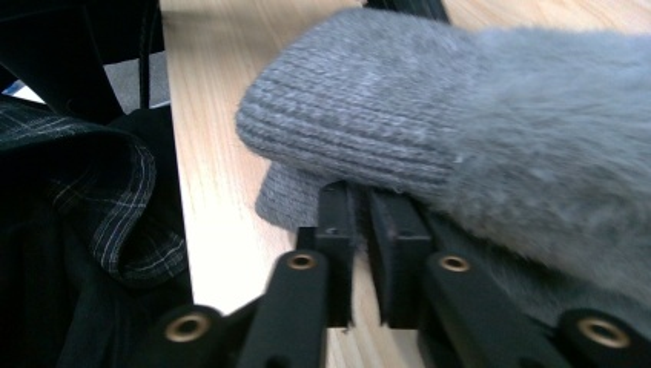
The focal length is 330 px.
the surface at (x=401, y=78)/the surface at (x=571, y=250) closer to camera ... surface at (x=571, y=250)
depth diff the surface at (x=57, y=296) - the surface at (x=396, y=89) (m) ... 0.117
the surface at (x=306, y=215) z-depth (m) ... 0.122
distance camera to the surface at (x=407, y=174) (m) ... 0.086
point-to-point distance the surface at (x=407, y=174)–the surface at (x=571, y=250) (m) ... 0.042
the surface at (x=295, y=278) distance from lens (m) ... 0.067
